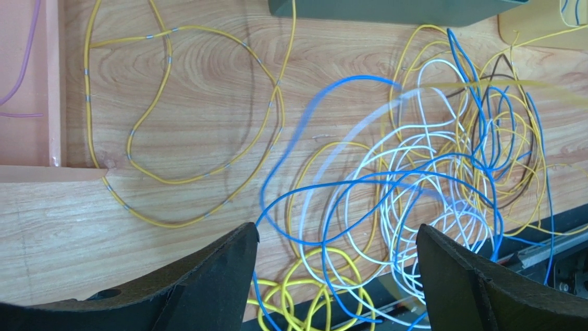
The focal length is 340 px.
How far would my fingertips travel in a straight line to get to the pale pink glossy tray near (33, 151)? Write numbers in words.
one hundred fifty-five millimetres

